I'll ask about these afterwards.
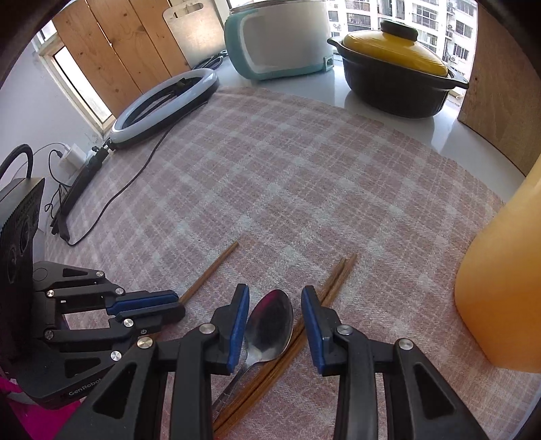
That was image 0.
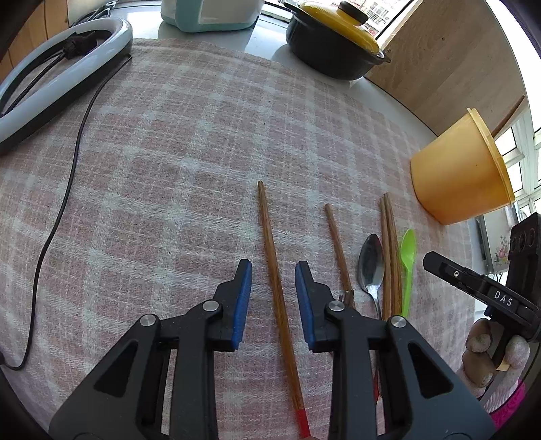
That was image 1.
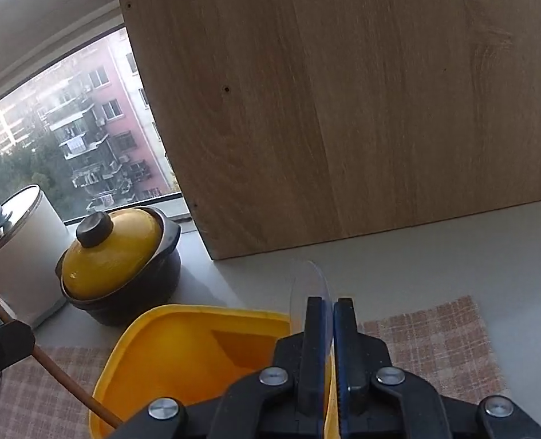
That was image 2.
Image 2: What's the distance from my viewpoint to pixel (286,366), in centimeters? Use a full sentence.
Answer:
Pixel (286,366) lies at roughly 9 cm from the camera.
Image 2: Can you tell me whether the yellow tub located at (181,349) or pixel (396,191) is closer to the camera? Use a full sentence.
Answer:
Checking the yellow tub located at (181,349) against pixel (396,191), the one with less depth is the yellow tub located at (181,349).
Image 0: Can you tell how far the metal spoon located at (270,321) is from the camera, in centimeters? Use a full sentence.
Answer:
The metal spoon located at (270,321) appears at a camera distance of 12 cm.
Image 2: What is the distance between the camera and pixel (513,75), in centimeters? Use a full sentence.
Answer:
The distance from the camera to pixel (513,75) is 29 cm.
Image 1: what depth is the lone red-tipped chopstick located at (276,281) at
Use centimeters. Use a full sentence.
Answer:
Looking through the camera, the lone red-tipped chopstick located at (276,281) is about 13 cm away.
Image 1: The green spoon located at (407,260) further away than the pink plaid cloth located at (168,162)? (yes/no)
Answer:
Yes.
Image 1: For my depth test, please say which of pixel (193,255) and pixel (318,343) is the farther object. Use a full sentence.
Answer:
Comparing pixel (318,343) and pixel (193,255), the more distant object is pixel (193,255).
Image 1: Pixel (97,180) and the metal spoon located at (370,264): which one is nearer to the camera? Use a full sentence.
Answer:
Comparing how far pixel (97,180) and the metal spoon located at (370,264) are from the camera, the nearer is pixel (97,180).
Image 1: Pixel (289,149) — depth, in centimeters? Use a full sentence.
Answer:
The distance between the camera and pixel (289,149) comes out to 17 cm.
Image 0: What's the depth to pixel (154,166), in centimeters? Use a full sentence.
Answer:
The camera sees pixel (154,166) at a depth of 24 cm.
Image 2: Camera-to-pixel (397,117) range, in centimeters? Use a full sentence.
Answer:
From where the picture was taken, pixel (397,117) is about 33 cm away.
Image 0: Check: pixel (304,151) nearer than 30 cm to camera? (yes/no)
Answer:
Yes.
